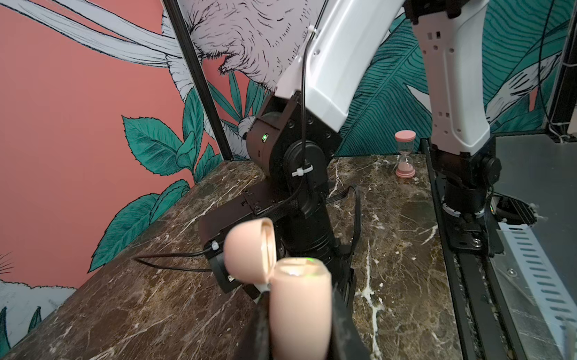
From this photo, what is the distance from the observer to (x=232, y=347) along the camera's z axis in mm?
352

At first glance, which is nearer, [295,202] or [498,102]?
[295,202]

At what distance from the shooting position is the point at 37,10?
505 mm

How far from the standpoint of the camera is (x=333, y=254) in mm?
256

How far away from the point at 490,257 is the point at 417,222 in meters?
0.118

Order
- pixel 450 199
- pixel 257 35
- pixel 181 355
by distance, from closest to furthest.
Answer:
pixel 181 355, pixel 450 199, pixel 257 35

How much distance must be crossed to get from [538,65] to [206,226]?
778 millimetres

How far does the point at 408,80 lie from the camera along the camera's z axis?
0.620 metres

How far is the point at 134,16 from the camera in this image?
67.3 centimetres

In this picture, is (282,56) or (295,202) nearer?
(295,202)

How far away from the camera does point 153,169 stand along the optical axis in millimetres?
734

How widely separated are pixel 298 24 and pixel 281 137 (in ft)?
1.973

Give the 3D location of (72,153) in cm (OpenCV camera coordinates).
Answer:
(-49.8, -5.8, 56.4)

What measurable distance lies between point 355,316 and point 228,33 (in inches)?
31.34

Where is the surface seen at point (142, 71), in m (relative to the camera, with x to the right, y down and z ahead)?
(-0.429, -0.300, 0.698)

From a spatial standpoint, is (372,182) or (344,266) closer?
(344,266)

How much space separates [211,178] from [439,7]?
0.750 m

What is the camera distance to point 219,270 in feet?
0.680

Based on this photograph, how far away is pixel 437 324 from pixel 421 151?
48.1cm

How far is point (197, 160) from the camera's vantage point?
2.886 ft

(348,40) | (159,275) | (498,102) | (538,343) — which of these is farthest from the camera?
(498,102)

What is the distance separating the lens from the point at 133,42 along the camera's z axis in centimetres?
67.6

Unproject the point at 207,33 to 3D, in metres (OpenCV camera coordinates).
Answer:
(-0.269, -0.456, 0.770)
